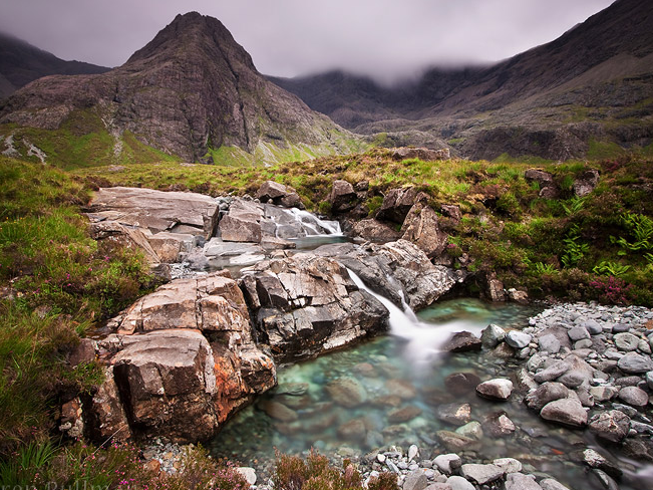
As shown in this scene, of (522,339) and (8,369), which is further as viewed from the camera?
(522,339)

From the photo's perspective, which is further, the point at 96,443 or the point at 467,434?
the point at 467,434

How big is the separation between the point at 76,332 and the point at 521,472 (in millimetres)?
8115

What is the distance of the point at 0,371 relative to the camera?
140 inches

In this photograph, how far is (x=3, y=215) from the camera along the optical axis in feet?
28.4

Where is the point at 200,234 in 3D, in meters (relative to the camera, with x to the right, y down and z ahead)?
(-7.18, -0.59, 16.55)

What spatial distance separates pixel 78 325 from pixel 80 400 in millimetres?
1370

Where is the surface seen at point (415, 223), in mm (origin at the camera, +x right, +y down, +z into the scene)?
(4809, -1149, 15702)

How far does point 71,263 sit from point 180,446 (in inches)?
200

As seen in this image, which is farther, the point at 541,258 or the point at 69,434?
the point at 541,258

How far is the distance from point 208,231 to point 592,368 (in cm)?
1751

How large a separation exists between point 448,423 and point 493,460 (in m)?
1.13

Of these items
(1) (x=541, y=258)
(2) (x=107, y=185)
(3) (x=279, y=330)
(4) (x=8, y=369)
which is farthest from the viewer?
(2) (x=107, y=185)

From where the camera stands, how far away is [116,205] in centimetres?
1575

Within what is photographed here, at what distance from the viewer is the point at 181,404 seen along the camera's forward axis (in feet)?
17.4

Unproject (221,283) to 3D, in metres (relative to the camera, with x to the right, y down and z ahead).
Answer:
(-2.91, 1.07, 8.02)

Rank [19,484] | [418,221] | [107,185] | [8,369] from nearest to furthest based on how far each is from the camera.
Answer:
[19,484] → [8,369] → [418,221] → [107,185]

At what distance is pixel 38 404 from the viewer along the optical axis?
380 centimetres

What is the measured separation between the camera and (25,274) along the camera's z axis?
6.46 m

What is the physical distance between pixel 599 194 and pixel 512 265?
17.0ft

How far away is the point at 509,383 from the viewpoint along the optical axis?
23.1 ft

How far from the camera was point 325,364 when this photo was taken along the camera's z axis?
334 inches

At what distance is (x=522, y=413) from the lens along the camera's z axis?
251 inches
